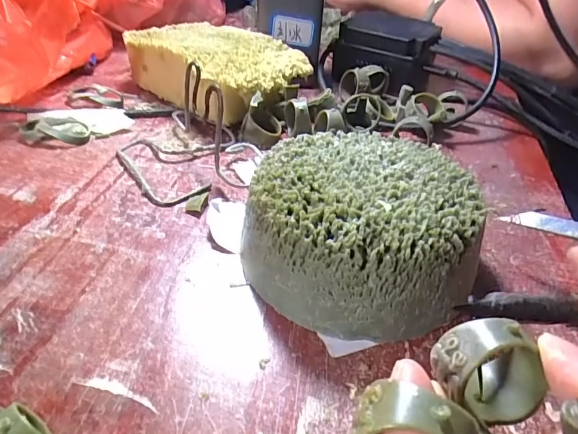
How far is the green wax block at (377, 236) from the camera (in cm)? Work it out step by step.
Opposite edges: (241, 233), (483, 233)
Actual span ≈ 11.2 cm
Span in pixels = 483 - 241 = 242 px
Focal length ≈ 430 px
Depth = focal length * actual span / span in pixels = 430 * 11.2 / 242 = 19.9 cm
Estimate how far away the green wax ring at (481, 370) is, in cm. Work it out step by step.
Opposite edges: (432, 371), (544, 371)
Actual span ≈ 2.7 cm
Span in pixels = 544 - 432 = 112 px
Depth = focal length * actual span / span in pixels = 430 * 2.7 / 112 = 10.4 cm
